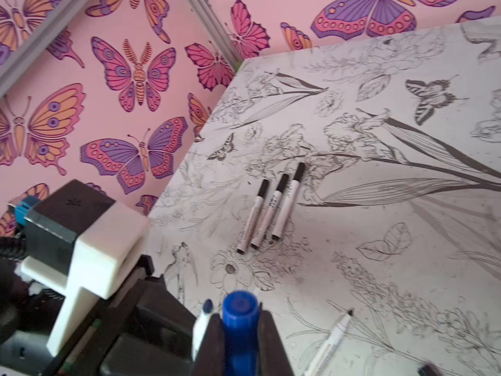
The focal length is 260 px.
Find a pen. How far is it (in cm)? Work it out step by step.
Position in the image: (290, 196)
Endpoints: (274, 240), (302, 162)
Size in the image = sqrt((302 - 274)^2 + (240 - 162)^2) = 83 px
Actual size: about 13.8 cm
Depth = focal length * actual size / size in the image = 260 * 13.8 / 83 = 43.2 cm
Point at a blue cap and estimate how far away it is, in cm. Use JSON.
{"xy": [241, 303], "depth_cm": 8.7}
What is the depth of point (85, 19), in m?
0.580
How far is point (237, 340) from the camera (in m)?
0.083
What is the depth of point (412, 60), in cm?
45.4
